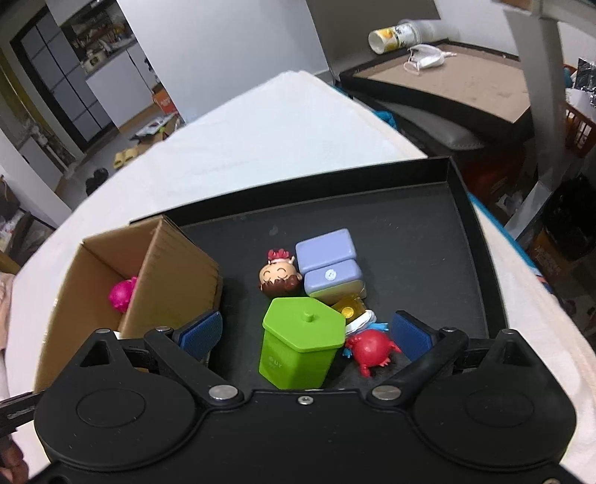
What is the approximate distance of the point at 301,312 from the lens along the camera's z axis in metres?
0.169

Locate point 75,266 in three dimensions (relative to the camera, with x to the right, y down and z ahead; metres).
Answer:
(-0.235, 0.019, 0.213)

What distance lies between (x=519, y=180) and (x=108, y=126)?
3310 mm

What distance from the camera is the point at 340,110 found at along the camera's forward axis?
1.209 feet

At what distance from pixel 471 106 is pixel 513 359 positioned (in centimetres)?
33.0

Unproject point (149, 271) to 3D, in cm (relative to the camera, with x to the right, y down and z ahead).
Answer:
(-10.2, 1.6, 16.1)

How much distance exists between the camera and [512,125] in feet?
0.780

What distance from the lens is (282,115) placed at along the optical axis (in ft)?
1.337

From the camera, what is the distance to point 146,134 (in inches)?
46.82

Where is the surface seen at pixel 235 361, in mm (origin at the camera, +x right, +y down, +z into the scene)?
(-57, 94, 212)

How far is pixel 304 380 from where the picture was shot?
0.518 feet

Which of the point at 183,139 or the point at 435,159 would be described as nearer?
the point at 435,159

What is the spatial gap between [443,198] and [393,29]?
1.681 feet

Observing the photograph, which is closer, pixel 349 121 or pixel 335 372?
pixel 335 372

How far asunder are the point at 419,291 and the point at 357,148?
0.190m

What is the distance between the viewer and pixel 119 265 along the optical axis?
24.1cm

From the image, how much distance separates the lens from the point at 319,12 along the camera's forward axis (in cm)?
46.1

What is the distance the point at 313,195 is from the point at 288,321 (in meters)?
0.147

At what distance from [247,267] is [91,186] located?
1.946 m

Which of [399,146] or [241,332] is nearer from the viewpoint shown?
[241,332]

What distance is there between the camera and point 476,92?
0.355 m

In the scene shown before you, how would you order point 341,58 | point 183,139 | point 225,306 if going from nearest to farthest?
point 225,306 < point 183,139 < point 341,58

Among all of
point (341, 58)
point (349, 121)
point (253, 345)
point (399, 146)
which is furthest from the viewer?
point (341, 58)
